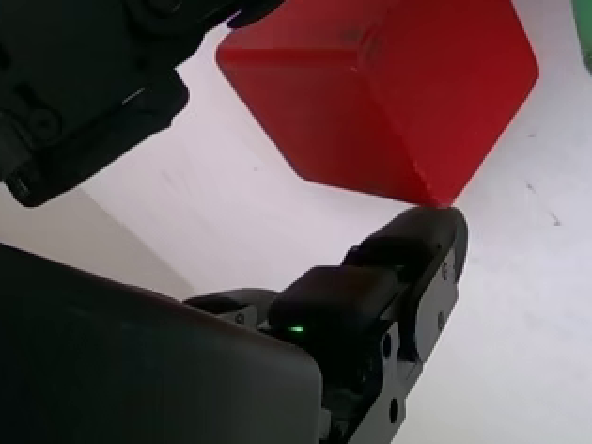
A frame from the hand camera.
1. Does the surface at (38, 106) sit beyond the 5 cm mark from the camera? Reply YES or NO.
YES.
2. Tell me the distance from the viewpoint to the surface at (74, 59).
8.5 cm.
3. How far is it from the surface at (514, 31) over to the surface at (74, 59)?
12.2 cm.
